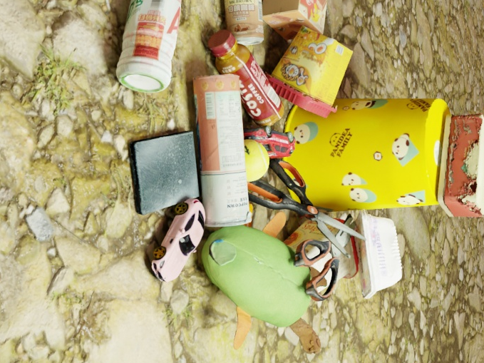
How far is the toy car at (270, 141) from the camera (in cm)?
107.4
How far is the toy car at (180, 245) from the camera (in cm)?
88.4
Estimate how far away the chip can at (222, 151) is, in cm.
94.6
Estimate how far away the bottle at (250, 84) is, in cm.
102.1
